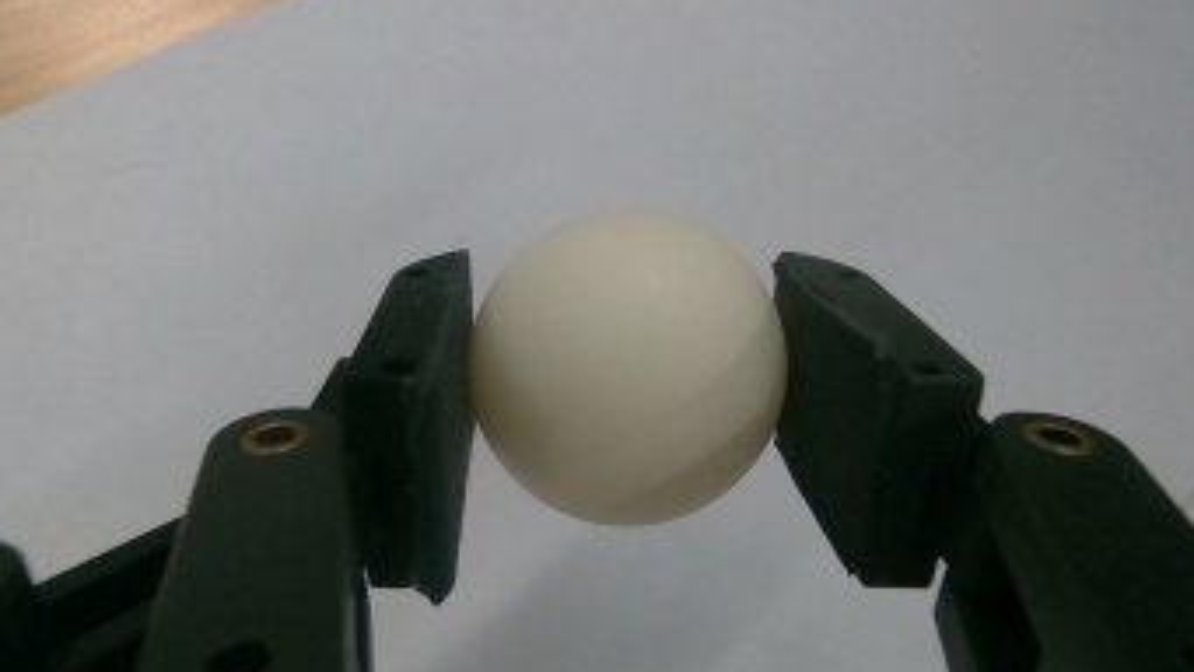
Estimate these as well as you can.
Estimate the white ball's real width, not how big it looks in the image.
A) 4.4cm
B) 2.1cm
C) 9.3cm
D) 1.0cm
A)
